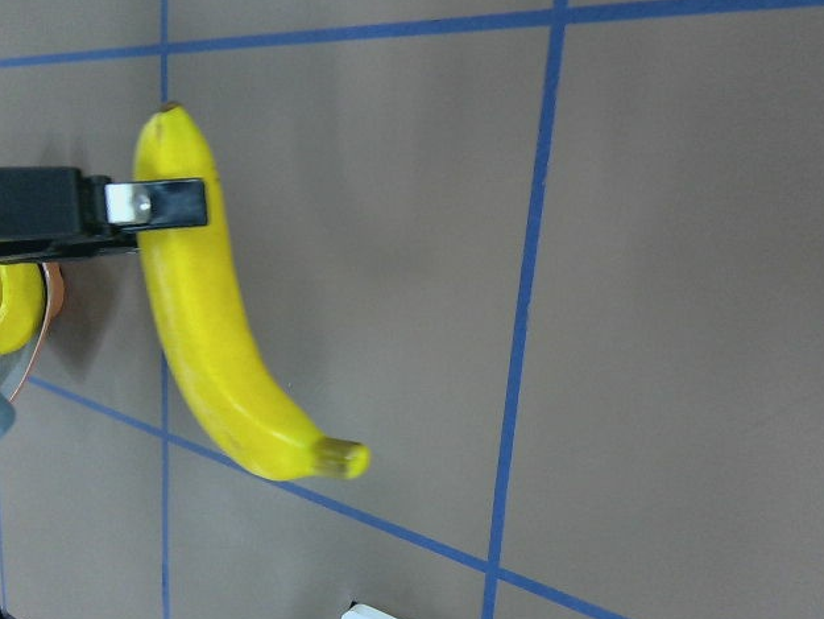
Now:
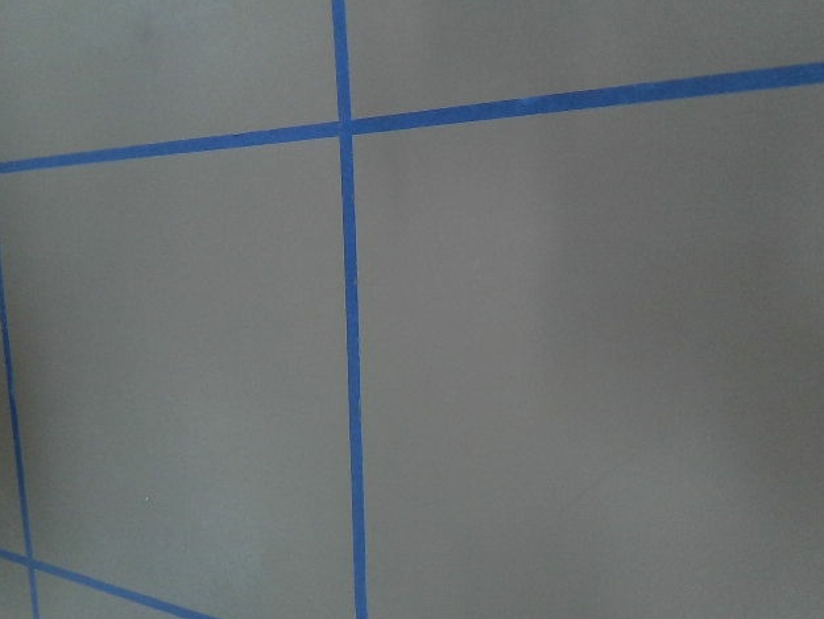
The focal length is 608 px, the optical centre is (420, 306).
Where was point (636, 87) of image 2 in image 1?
out of view
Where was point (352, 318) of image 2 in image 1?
[537, 220]
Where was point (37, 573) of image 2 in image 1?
[171, 446]
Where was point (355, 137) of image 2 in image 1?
[568, 27]
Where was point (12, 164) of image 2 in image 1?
[188, 45]
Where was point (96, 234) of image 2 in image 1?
[269, 120]
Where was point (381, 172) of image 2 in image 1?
[594, 66]
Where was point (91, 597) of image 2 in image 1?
[223, 472]
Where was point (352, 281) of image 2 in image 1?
[543, 181]
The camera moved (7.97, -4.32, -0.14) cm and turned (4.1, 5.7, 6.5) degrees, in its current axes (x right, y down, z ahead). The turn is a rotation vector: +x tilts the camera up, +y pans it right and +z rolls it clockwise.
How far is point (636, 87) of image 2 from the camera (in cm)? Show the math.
Same point in image 1: out of view, so can't triangulate
Estimated depth ≈ 33.1 cm
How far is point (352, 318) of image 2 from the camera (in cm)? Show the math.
Same point in image 1: (537, 220)
Lens distortion: small
Without the rotation = (537, 220) rotated by (-4.1, -5.7, -6.5) degrees = (467, 256)
Disparity in x = 467 − 352 = 115 px
Pixels from centre = 467 − 420 = 47 px
Depth = (focal length × move right − pixels from centre × move ahead) / disparity = (608 × 7.97 − 47 × (-0.14)) / 115 = (4845.76 − (-6.58)) / 115 = 4852.34 / 115 = 42.2 cm
